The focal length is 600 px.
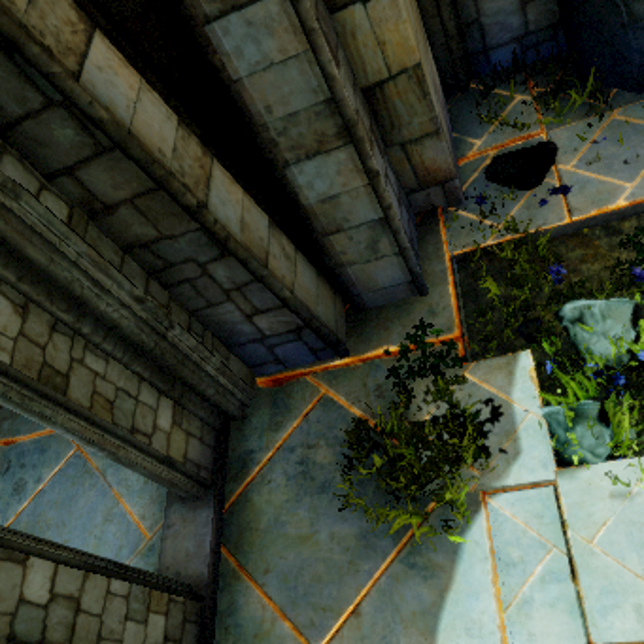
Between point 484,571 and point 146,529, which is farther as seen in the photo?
point 146,529

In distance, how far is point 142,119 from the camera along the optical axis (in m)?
3.80

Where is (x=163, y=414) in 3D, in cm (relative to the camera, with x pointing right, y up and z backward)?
(-126, -75, -477)

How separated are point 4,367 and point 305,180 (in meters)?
2.44

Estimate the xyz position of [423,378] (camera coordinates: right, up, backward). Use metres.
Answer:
(0.85, -0.49, -5.02)

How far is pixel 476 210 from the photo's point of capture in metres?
5.86

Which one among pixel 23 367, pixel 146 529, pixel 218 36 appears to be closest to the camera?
pixel 23 367

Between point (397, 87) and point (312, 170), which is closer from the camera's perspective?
point (312, 170)

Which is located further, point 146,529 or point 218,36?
point 146,529

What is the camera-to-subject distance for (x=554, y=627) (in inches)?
146

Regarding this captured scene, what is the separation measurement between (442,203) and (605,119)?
1641 millimetres

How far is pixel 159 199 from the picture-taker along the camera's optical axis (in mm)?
3943

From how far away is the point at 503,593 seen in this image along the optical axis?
12.9 feet

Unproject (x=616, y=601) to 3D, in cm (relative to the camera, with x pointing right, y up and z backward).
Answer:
(184, -175, -362)

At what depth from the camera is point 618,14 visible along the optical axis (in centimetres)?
534

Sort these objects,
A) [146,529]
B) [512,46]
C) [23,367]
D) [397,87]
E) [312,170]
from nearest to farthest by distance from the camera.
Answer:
[23,367] < [312,170] < [397,87] < [146,529] < [512,46]

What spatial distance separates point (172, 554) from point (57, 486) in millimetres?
1878

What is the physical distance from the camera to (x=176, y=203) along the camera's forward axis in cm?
393

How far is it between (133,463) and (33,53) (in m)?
2.72

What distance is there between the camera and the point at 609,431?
4.20 metres

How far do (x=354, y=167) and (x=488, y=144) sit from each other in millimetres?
2301

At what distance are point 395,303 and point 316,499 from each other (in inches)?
75.6

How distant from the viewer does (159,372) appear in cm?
478
